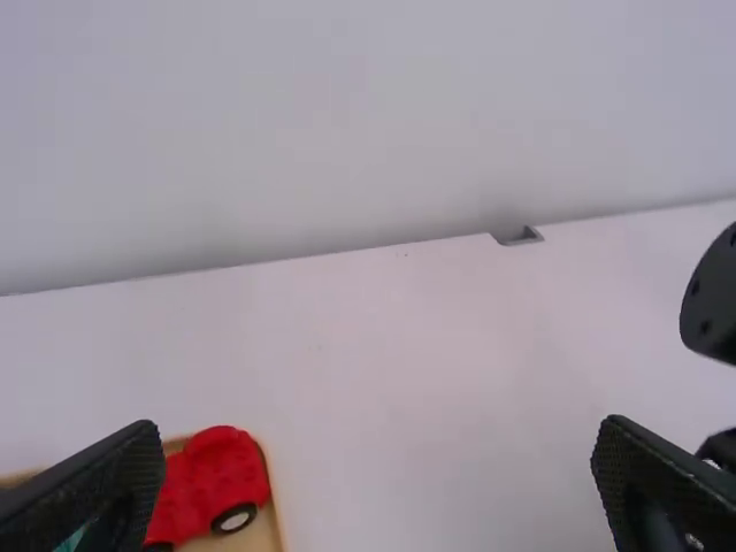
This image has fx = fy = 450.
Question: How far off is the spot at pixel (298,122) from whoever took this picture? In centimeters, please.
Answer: Roughly 42.2 centimeters from the viewpoint.

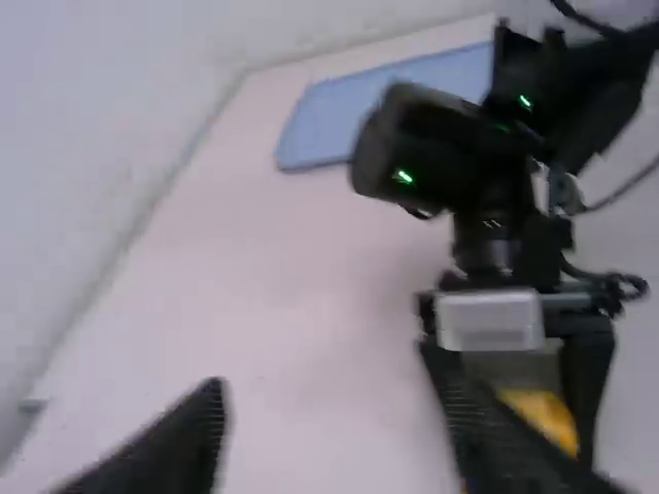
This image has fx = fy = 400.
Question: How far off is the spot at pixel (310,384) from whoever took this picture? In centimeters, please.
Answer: Roughly 30.1 centimeters from the viewpoint.

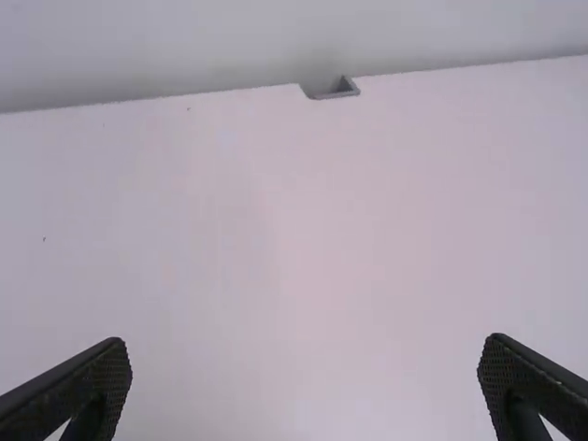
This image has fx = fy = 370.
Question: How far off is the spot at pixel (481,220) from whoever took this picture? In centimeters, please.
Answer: Roughly 32.7 centimeters from the viewpoint.

